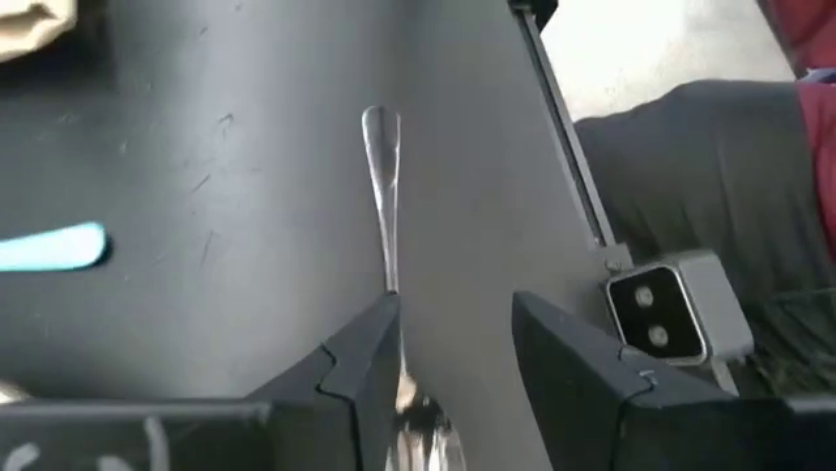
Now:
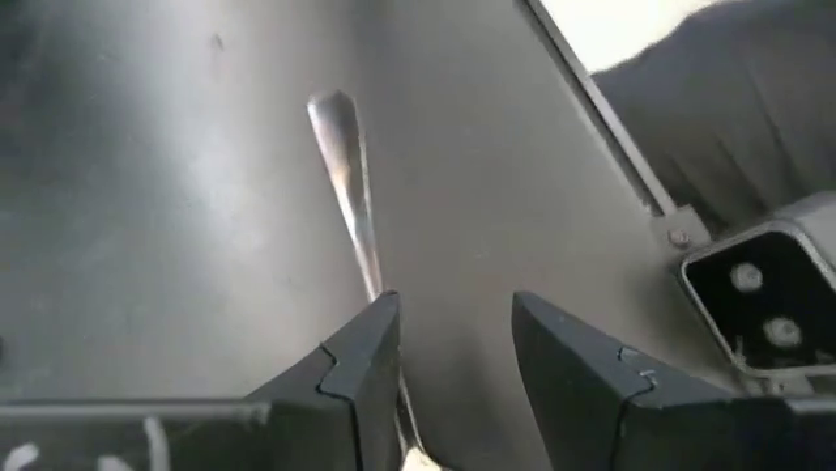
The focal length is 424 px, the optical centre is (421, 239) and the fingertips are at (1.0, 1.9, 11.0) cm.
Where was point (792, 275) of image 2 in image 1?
[669, 298]
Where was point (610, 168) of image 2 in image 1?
[574, 203]
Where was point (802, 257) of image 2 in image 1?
[676, 287]
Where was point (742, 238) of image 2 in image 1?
[646, 270]
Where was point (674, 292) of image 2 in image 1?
[599, 302]
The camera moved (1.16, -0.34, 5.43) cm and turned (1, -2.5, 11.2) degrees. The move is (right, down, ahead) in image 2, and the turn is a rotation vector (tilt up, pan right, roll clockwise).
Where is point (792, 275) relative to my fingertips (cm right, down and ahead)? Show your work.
Same point in image 1: (669, 298)
Lens distortion: small
With the camera's turn undone = (669, 298) rotated by (-1, 2.5, -11.2) degrees = (703, 255)
Shift in x = 703 − 792 = -89 px
Pixels from centre = 703 − 421 = 282 px
Depth = (focal length × move right − pixels from centre × move ahead) / shift = (424 × 1.16 − 282 × 5.43) / (-89) = (491.84 − 1531.26) / (-89) = -1039.42 / (-89) = 11.7 cm
Right of the camera ≈ 10.4 cm
Down from the camera ≈ 1.0 cm
From the fingertips = (right, down, depth) − fingertips = (10.4, 1.0, 11.7) − (1.0, 1.9, 11.0) = (9.4, -0.9, 0.7) cm
Between the fingers? no
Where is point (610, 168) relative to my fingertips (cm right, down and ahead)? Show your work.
Same point in image 1: (574, 203)
Lens distortion: small
With the camera's turn undone = (574, 203) rotated by (-1, 2.5, -11.2) degrees = (585, 179)
Shift in x = 585 − 610 = -25 px
Pixels from centre = 585 − 421 = 164 px
Depth = (focal length × move right − pixels from centre × move ahead) / shift = (424 × 1.16 − 164 × 5.43) / (-25) = (491.84 − 890.52) / (-25) = -398.68 / (-25) = 15.9 cm
Right of the camera = (x − centre x) × depth / focal length = (610 − 421) × 15.9 / 424 = 7.1 cm
Down from the camera = (y − centre y) × depth / focal length = (168 − 239) × 15.9 / 424 = -2.7 cm
From the fingertips = (right, down, depth) − fingertips = (7.1, -2.7, 15.9) − (1.0, 1.9, 11.0) = (6.1, -4.6, 4.9) cm
Between the fingers? no
